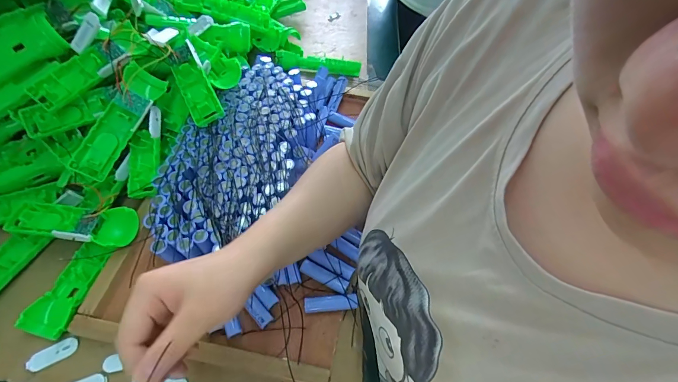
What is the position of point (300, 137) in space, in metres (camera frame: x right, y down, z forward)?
(-0.055, -0.076, 0.486)

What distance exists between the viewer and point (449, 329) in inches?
9.24

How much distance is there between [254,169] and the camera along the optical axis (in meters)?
0.457

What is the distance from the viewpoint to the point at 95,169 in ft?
1.475

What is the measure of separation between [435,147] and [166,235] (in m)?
0.320

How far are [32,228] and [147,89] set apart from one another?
0.230 metres

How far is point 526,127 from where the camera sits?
0.660 ft

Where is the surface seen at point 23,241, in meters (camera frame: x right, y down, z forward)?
(-0.404, 0.064, 0.439)

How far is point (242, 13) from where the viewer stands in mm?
636

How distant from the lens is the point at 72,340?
392 millimetres

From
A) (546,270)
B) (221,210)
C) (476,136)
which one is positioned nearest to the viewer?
(546,270)

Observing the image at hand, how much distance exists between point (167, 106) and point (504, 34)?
18.20 inches

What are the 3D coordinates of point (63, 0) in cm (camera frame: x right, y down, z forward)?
(-39.5, -27.3, 49.2)

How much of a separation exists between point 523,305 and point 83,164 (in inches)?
19.98

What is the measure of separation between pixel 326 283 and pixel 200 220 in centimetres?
17.3

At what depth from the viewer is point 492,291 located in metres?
0.206

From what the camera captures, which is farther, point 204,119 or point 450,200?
point 204,119

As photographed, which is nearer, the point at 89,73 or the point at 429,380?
the point at 429,380

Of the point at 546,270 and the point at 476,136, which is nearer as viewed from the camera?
the point at 546,270

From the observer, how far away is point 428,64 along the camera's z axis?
0.889 ft

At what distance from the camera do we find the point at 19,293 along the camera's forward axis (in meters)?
0.434

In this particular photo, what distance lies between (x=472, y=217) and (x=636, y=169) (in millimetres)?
147

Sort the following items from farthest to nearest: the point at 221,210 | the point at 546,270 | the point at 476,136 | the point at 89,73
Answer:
the point at 89,73, the point at 221,210, the point at 476,136, the point at 546,270
